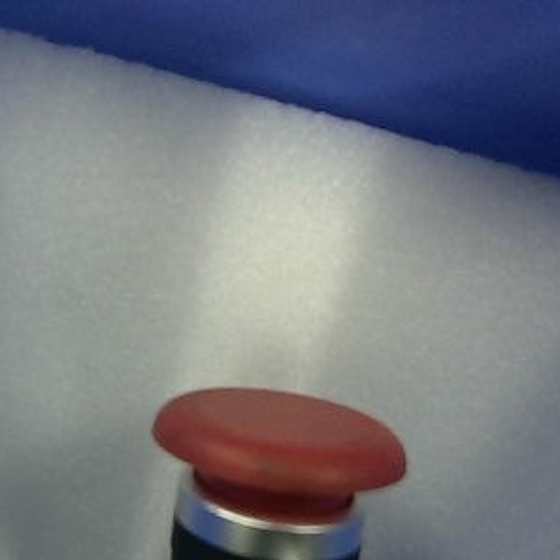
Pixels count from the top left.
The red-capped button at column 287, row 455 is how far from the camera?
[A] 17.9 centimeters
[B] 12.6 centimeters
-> [B]
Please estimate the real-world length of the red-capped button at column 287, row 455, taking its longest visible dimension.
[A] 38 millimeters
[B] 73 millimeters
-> [A]
